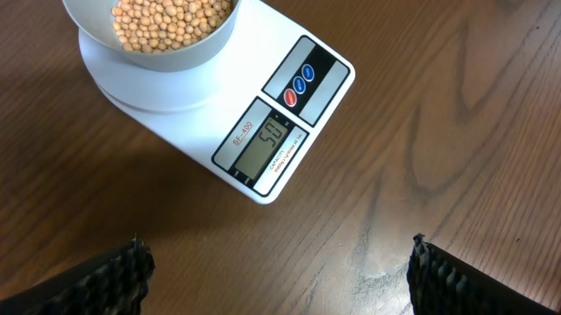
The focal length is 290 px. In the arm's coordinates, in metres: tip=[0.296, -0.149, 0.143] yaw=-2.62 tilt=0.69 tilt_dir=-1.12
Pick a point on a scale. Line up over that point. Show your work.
Scale: pixel (240, 109)
Going straight down, the gripper lands at: (270, 238)
Error right in the image ~ -0.028 m
Error up in the image ~ 0.104 m
Image right, in the arm's axes = (cos(yaw), sin(yaw)) = (cos(-2.62), sin(-2.62)) = (-0.867, -0.498)
Image up, in the arm's axes = (-sin(yaw), cos(yaw)) = (0.498, -0.867)
Move = error right * image right + error up * image up = -0.028 * (-0.867, -0.498) + 0.104 * (0.498, -0.867) = (0.076, -0.076) m
Target = tip + move = (0.296, -0.149) + (0.076, -0.076) = (0.372, -0.225) m
Length of the move = sqrt(0.076**2 + (-0.076)**2) = 0.107 m
Lined up to begin with (within 0.02 m)? 0.107 >= 0.02, so no
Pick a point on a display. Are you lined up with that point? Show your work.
Display: pixel (267, 140)
Going straight down, the gripper lands at: (270, 238)
Error right in the image ~ -0.004 m
Error up in the image ~ 0.079 m
Image right, in the arm's axes = (cos(yaw), sin(yaw)) = (cos(-2.62), sin(-2.62)) = (-0.867, -0.498)
Image up, in the arm's axes = (-sin(yaw), cos(yaw)) = (0.498, -0.867)
Move = error right * image right + error up * image up = -0.004 * (-0.867, -0.498) + 0.079 * (0.498, -0.867) = (0.043, -0.067) m
Target = tip + move = (0.296, -0.149) + (0.043, -0.067) = (0.339, -0.216) m
Length of the move = sqrt(0.043**2 + (-0.067)**2) = 0.080 m
Lined up (within 0.02 m)? 0.080 >= 0.02, so no
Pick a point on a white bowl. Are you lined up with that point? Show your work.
White bowl: pixel (92, 17)
Going straight down, the gripper lands at: (270, 238)
Error right in the image ~ -0.124 m
Error up in the image ~ 0.144 m
Image right, in the arm's axes = (cos(yaw), sin(yaw)) = (cos(-2.62), sin(-2.62)) = (-0.867, -0.498)
Image up, in the arm's axes = (-sin(yaw), cos(yaw)) = (0.498, -0.867)
Move = error right * image right + error up * image up = -0.124 * (-0.867, -0.498) + 0.144 * (0.498, -0.867) = (0.179, -0.063) m
Target = tip + move = (0.296, -0.149) + (0.179, -0.063) = (0.475, -0.212) m
Length of the move = sqrt(0.179**2 + (-0.063)**2) = 0.190 m
Lined up (within 0.02 m)? 0.190 >= 0.02, so no
